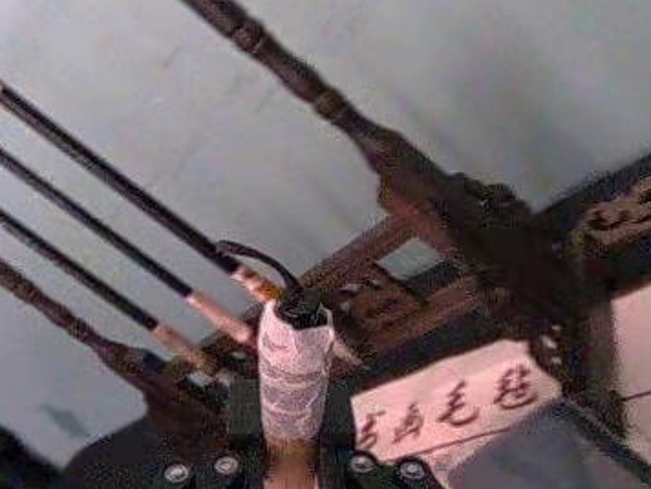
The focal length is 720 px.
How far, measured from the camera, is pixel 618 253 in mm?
352

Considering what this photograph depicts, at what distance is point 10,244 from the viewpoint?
623 mm

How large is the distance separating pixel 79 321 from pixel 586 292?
28.5cm

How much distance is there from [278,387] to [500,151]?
0.973ft

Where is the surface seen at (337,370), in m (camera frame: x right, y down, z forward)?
(0.005, 0.066, 0.391)

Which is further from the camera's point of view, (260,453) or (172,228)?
(172,228)

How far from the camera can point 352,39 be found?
1.247 ft

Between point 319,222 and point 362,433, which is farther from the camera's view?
point 319,222

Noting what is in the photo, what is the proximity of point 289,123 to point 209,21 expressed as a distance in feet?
0.59

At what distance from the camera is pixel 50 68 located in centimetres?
45.2

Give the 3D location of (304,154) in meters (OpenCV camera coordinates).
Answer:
(-0.014, -0.057, 0.453)

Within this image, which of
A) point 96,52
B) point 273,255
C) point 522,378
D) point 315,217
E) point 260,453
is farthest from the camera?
point 273,255

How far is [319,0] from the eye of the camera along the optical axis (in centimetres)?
36.8

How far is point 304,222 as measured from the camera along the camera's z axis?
0.50 m

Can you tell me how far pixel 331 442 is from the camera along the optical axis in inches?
6.32

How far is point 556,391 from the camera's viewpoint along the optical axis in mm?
331

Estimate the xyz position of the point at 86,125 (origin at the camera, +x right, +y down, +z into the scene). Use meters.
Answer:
(-0.167, -0.083, 0.484)

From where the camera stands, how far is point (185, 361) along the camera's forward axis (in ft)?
1.38

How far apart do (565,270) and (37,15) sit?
33.5 centimetres

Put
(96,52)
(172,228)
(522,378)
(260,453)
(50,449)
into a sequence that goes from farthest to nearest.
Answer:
(50,449)
(96,52)
(522,378)
(172,228)
(260,453)

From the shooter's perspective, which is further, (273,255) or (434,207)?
(273,255)

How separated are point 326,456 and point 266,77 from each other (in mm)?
296

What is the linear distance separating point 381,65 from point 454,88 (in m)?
0.04
